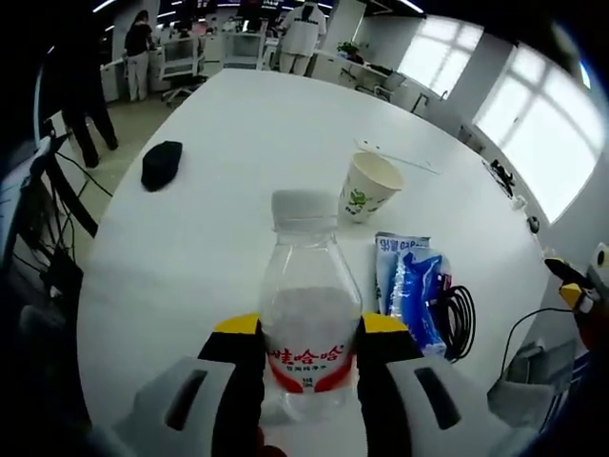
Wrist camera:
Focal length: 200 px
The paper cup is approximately 0.06 m in width.
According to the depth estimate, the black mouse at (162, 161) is 0.21 m from the camera.
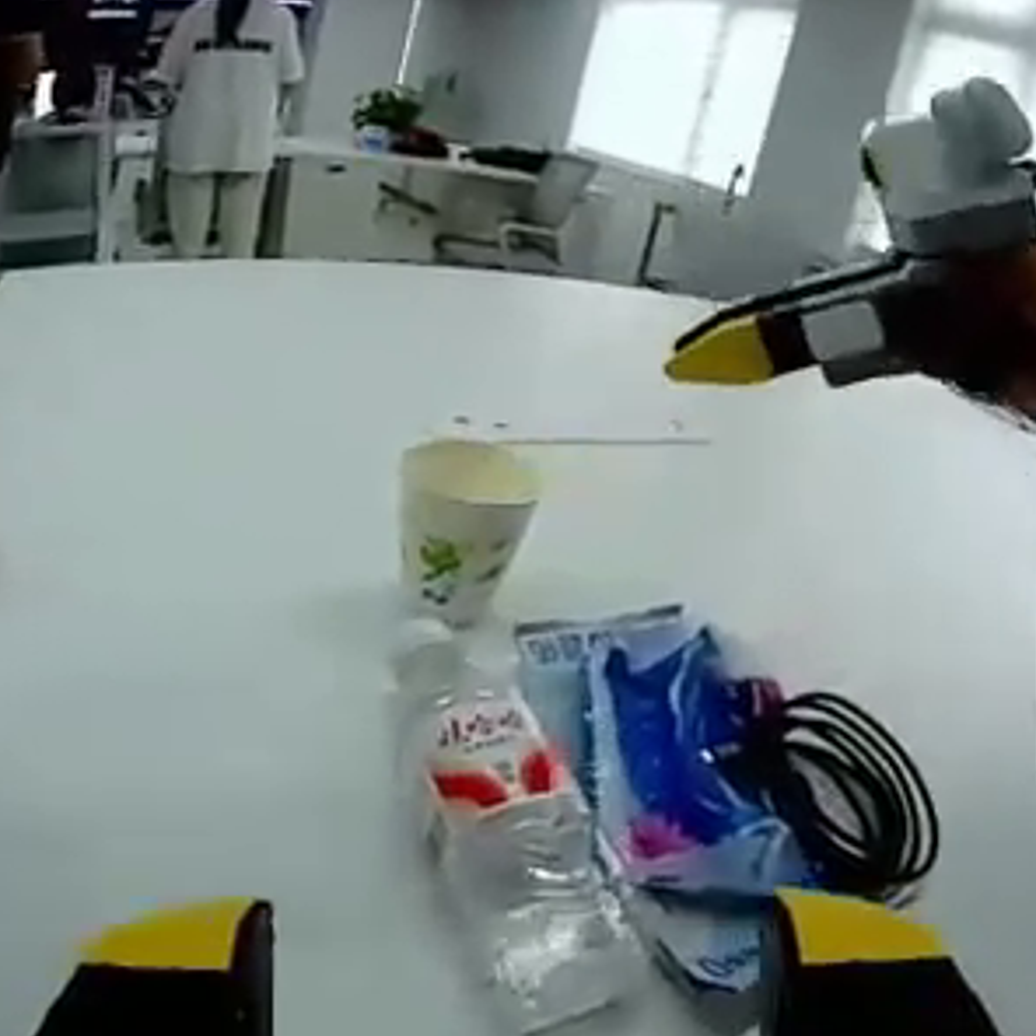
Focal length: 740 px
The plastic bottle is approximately 0.06 m in width.
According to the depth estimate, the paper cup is 0.38 m from the camera.
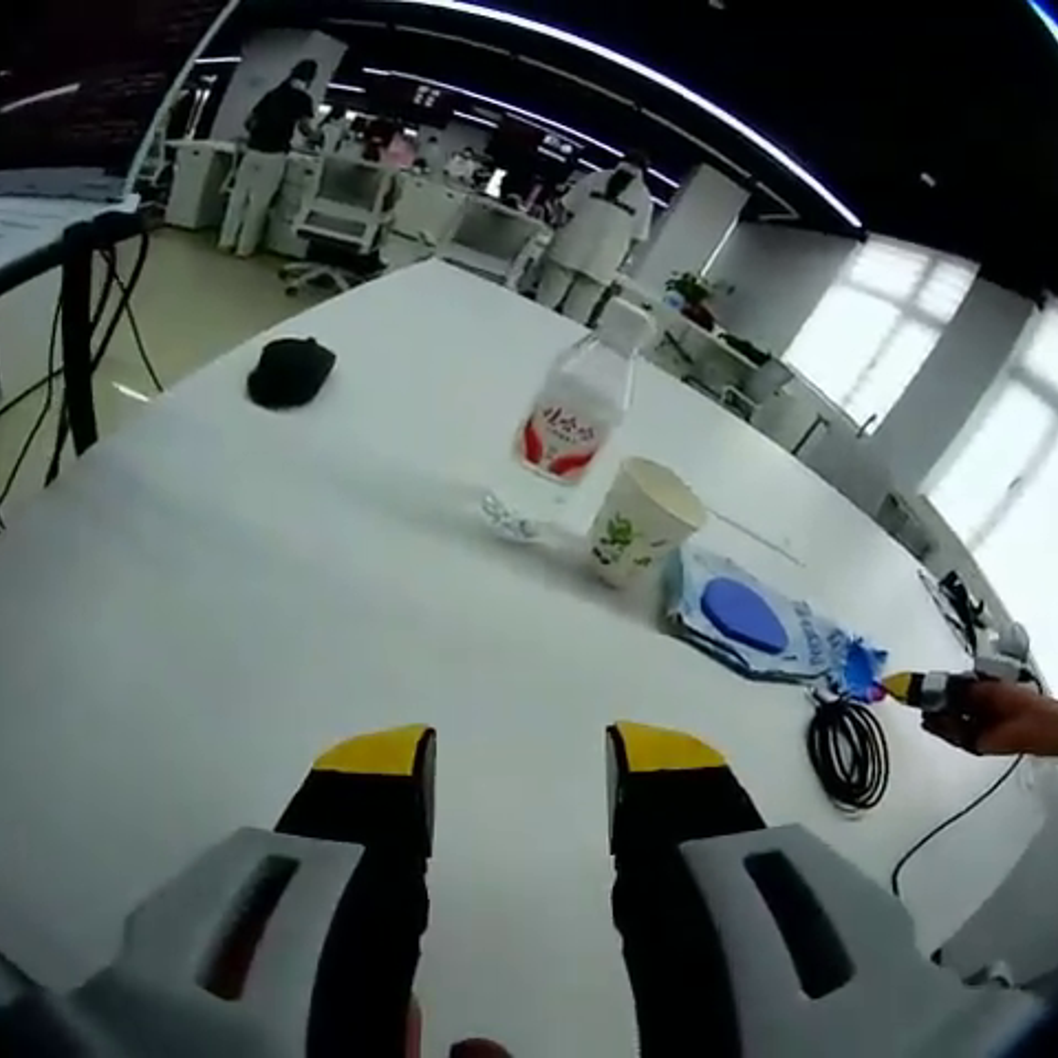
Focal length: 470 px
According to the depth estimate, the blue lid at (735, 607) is 0.38 m from the camera.
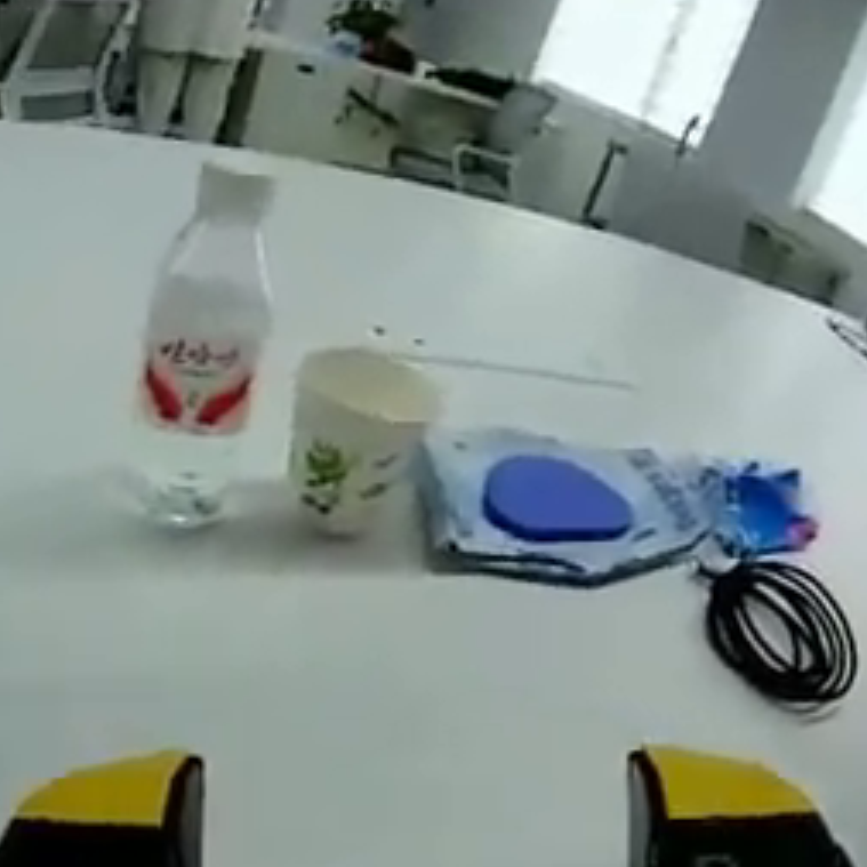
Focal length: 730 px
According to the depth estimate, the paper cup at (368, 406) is 0.35 m from the camera.
